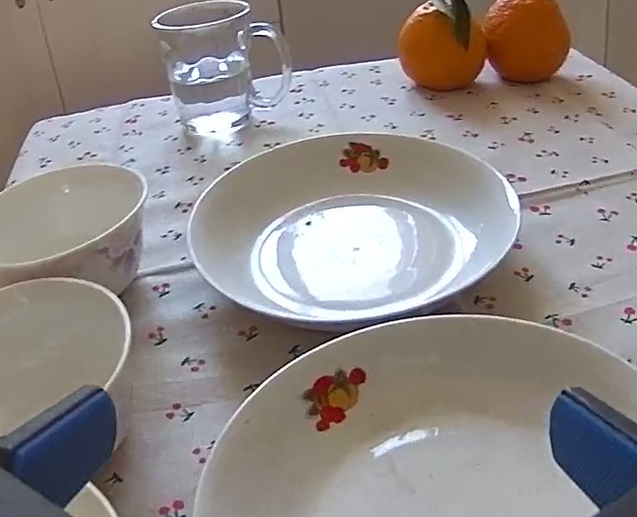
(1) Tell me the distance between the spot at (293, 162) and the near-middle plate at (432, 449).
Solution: 0.231 metres
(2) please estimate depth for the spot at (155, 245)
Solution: 0.416 metres
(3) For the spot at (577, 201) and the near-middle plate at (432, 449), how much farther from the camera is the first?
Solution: 0.150 metres
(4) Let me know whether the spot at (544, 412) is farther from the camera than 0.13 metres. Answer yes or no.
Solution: yes
